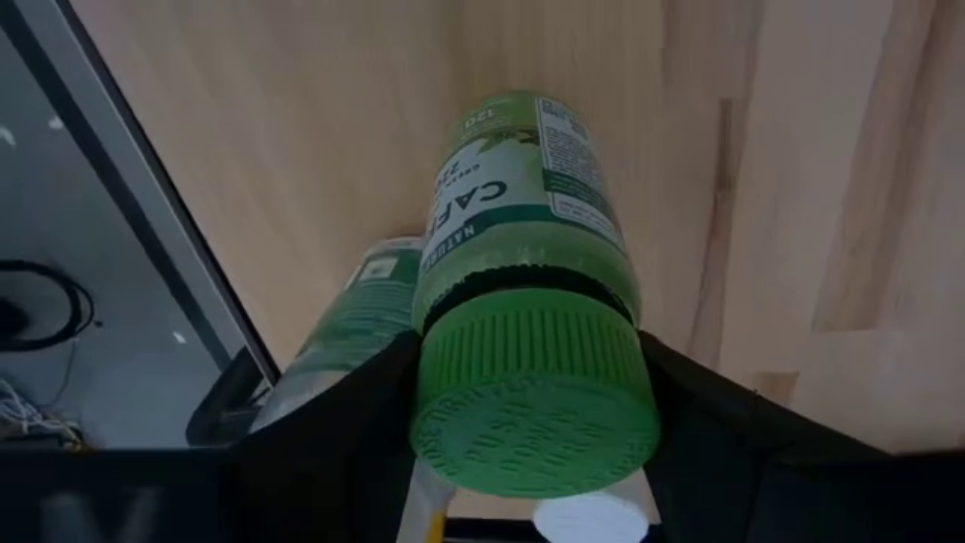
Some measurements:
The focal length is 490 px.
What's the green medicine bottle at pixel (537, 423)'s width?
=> Roughly 4.6 centimetres.
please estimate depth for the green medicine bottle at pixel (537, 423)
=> Roughly 8.0 centimetres.
